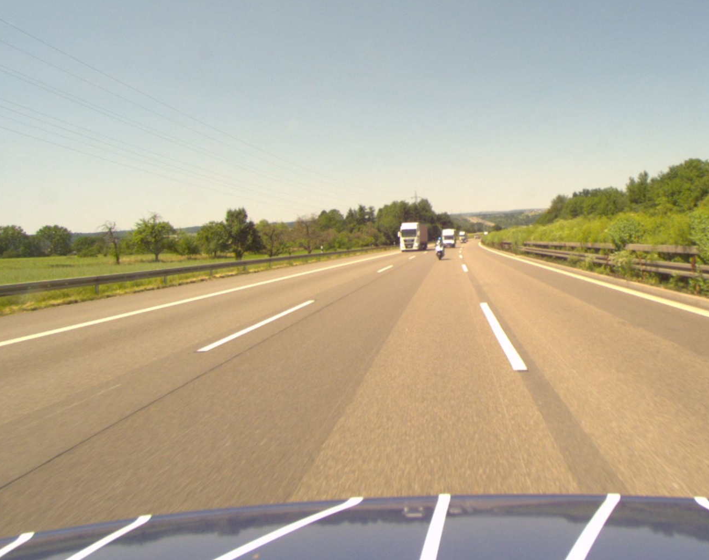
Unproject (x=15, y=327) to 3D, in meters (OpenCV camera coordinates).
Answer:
(-7.37, 1.00, 12.97)

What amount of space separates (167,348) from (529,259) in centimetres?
2676

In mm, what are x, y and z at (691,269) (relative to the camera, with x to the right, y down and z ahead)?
(7512, -201, 9973)

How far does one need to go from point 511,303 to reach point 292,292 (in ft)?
26.2

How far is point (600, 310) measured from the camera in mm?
10041

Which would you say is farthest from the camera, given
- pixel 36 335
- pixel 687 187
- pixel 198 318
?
pixel 687 187

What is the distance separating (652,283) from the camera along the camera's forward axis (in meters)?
12.9

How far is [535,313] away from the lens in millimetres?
10256

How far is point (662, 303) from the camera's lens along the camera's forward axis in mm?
10467

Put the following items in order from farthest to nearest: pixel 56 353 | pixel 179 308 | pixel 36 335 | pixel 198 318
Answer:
pixel 179 308 > pixel 198 318 > pixel 36 335 > pixel 56 353

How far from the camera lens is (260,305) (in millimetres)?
14356

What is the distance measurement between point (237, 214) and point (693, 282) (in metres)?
67.3

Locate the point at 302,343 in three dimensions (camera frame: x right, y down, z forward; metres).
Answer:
(-0.75, 1.03, 8.60)

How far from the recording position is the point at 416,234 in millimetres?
68643

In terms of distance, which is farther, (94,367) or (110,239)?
(110,239)

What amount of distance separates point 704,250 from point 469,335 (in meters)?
6.04

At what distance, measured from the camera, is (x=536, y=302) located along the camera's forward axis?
11.7m

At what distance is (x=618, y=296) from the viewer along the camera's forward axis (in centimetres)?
1225

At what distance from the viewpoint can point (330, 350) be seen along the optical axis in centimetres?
798

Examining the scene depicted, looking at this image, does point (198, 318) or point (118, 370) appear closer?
point (118, 370)

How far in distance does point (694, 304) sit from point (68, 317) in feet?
49.1

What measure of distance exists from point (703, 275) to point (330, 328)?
26.5 ft

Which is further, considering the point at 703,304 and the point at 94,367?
the point at 703,304
